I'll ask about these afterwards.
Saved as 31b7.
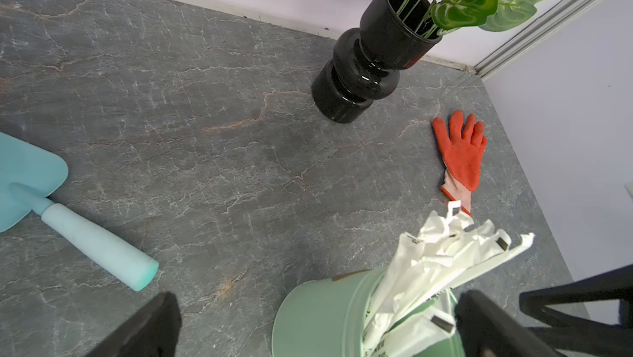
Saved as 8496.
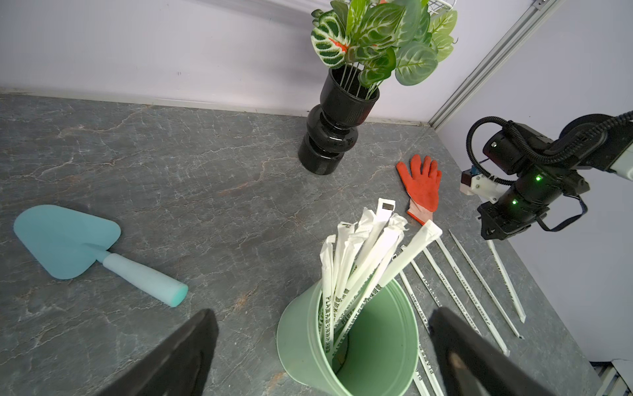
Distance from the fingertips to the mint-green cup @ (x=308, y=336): 121 millimetres.
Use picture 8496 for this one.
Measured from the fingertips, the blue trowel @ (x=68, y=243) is 351 millimetres away.
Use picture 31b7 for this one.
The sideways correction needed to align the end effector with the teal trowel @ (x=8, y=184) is 258 millimetres to the left.
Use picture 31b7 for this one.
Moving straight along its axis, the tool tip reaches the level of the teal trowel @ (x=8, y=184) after 142 millimetres.
